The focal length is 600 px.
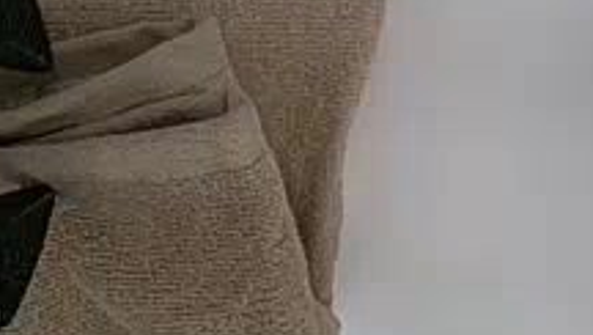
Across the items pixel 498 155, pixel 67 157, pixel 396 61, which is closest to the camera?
pixel 67 157

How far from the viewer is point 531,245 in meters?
0.326

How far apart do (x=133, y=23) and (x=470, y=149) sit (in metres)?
0.170

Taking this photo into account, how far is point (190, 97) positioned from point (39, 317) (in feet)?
0.319

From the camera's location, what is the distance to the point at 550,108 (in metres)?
0.300

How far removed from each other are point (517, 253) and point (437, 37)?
13.0cm

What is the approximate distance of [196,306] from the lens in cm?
22.2

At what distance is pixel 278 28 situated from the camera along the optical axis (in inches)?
8.64

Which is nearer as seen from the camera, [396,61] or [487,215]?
[396,61]

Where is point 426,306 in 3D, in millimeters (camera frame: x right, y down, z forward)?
(67, 71, 319)

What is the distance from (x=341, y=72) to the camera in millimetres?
231

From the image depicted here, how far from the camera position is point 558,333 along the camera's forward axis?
355 mm

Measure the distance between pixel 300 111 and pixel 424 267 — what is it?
122 mm

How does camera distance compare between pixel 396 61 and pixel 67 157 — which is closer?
pixel 67 157

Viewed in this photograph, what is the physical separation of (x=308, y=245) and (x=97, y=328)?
0.090m

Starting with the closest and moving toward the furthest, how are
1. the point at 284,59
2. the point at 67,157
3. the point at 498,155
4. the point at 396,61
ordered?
the point at 67,157, the point at 284,59, the point at 396,61, the point at 498,155

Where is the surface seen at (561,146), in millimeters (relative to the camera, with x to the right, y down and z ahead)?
(134, -11, 310)

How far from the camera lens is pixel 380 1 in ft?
0.748

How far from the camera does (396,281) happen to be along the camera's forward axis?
30.7 cm

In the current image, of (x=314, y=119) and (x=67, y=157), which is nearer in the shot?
(x=67, y=157)

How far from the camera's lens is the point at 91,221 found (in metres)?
0.209

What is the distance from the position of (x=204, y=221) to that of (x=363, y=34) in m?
0.093

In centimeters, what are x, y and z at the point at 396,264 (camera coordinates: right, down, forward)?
(4.9, 4.8, 30.3)
